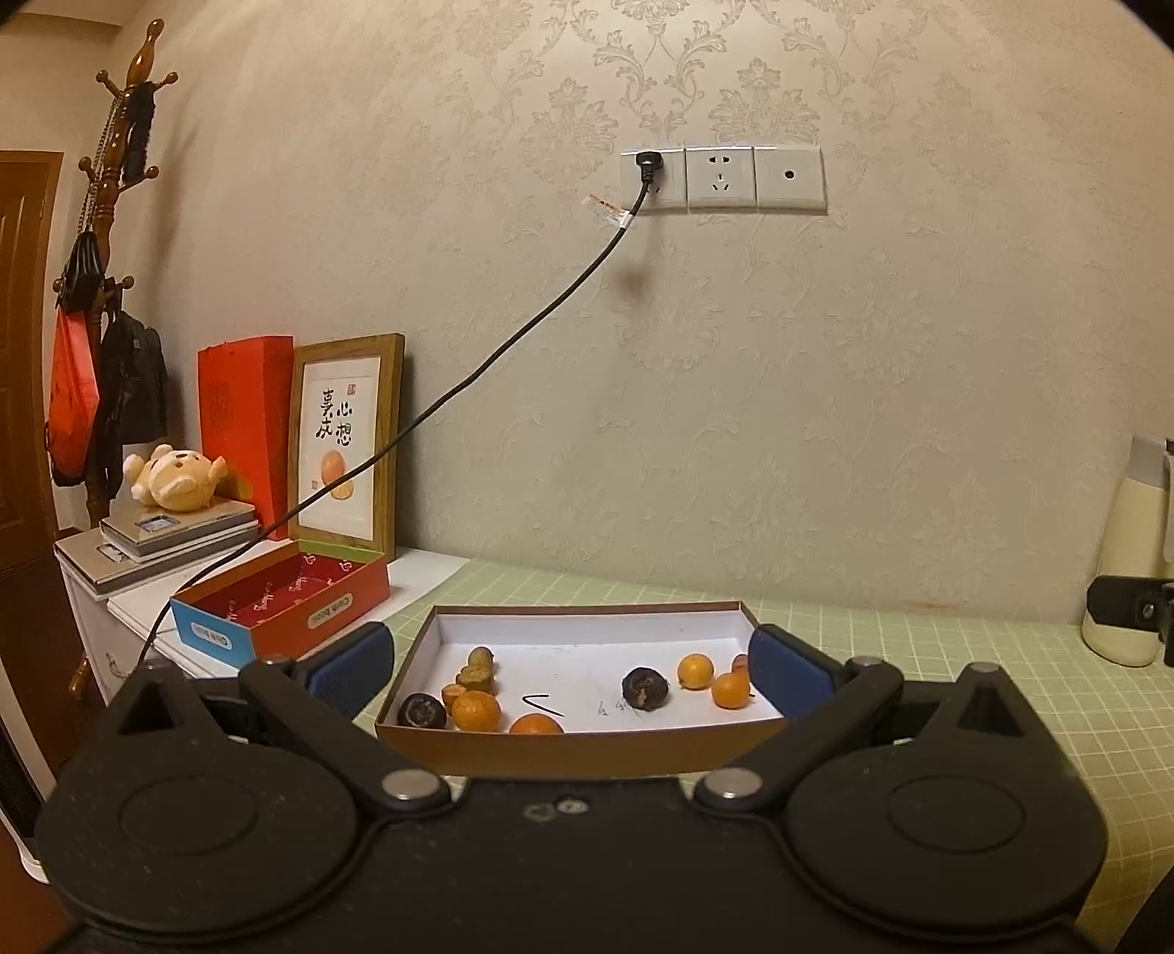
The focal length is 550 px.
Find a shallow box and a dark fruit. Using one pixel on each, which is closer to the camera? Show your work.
Shallow box: pixel (564, 660), depth ≈ 52.9 cm
Dark fruit: pixel (646, 690), depth ≈ 44.2 cm
Depths: 44.2 < 52.9
Closer: dark fruit
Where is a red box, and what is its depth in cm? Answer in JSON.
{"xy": [246, 379], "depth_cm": 83.7}
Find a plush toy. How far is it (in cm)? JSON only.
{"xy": [177, 481], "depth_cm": 78.0}
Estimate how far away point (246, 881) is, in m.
0.037
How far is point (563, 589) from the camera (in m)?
0.686
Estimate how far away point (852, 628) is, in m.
0.563
